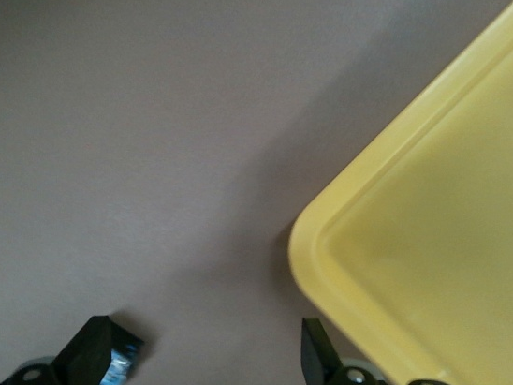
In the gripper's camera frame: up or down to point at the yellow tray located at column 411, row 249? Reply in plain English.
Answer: Direction: up.
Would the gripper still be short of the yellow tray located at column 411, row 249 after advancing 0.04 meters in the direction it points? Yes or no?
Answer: yes
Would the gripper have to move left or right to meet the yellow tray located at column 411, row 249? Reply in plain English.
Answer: Looks like right.
